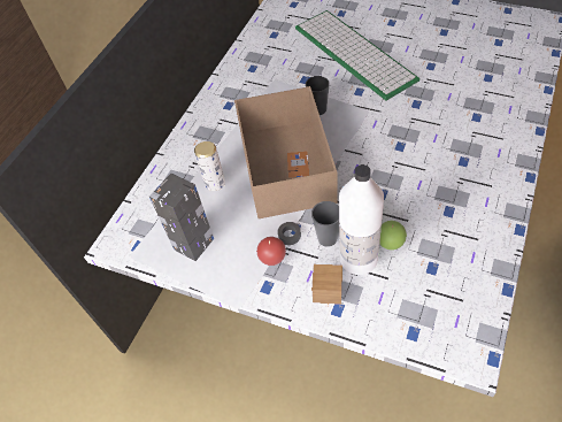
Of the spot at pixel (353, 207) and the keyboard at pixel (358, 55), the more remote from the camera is the keyboard at pixel (358, 55).
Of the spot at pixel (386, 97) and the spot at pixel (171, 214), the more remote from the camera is the spot at pixel (386, 97).
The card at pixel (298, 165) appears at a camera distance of 146cm.
